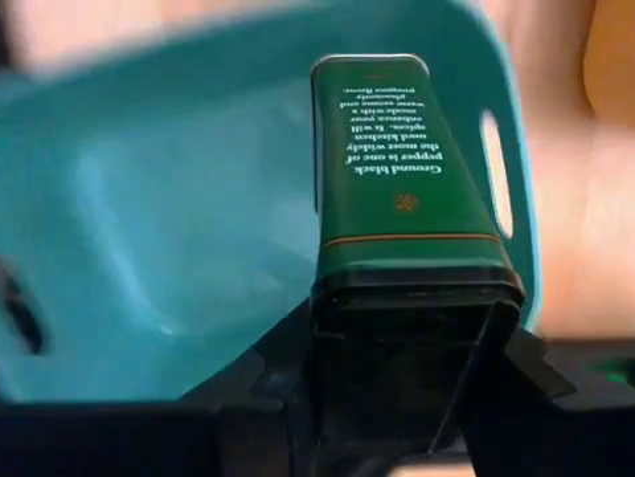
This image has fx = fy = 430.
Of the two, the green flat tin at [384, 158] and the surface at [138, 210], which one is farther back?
the surface at [138, 210]
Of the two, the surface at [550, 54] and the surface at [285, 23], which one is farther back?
the surface at [550, 54]
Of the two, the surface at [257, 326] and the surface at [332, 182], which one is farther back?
the surface at [257, 326]
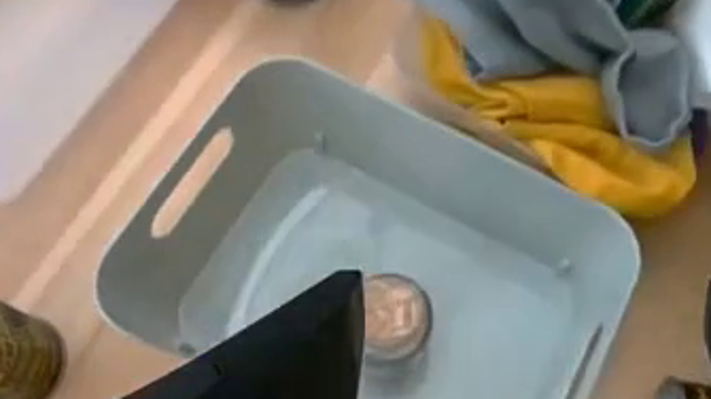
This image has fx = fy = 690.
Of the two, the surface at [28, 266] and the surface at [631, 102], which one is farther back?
the surface at [28, 266]
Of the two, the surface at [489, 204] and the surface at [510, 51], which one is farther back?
the surface at [489, 204]
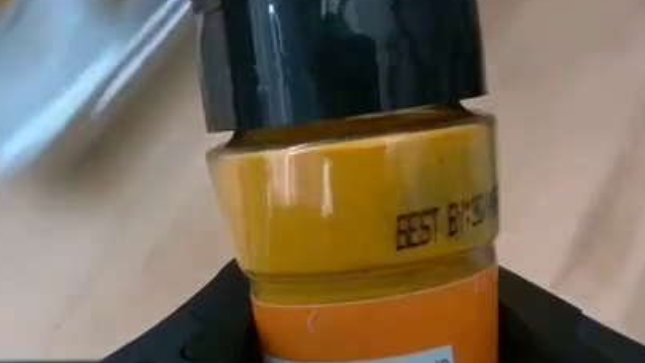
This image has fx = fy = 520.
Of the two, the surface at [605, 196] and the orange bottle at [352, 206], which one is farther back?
the surface at [605, 196]
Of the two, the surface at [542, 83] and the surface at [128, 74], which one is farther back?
the surface at [542, 83]
